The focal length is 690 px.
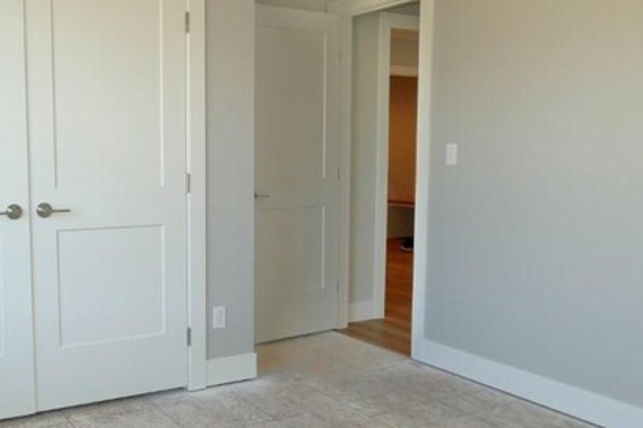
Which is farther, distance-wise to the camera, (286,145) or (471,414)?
(286,145)

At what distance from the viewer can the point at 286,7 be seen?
4387 mm

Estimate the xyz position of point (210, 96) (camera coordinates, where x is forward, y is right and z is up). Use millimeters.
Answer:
(3391, -545, 578)

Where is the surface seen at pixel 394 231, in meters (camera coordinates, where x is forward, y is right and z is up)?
(9.14, 0.93, -0.23)

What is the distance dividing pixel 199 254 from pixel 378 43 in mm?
2187

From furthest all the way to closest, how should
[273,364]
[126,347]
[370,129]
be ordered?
1. [370,129]
2. [273,364]
3. [126,347]

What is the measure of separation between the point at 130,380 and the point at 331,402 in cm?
97

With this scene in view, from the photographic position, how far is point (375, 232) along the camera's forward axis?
4911 mm

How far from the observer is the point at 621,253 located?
307 centimetres

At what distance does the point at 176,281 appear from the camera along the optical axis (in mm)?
3349

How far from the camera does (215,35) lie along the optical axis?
11.1ft

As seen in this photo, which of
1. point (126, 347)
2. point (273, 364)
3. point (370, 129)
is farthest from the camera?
point (370, 129)

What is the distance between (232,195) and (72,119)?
88 cm

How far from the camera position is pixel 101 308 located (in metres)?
3.15

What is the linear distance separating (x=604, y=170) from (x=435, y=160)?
0.99 metres

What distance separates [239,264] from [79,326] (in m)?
0.87

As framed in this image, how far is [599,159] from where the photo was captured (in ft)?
10.3

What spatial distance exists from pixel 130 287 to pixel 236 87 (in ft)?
3.68

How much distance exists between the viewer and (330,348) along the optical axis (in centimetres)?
425

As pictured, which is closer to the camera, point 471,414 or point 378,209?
point 471,414

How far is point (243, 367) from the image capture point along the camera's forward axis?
142 inches

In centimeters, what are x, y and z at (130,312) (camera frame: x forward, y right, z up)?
(323, -91, -47)
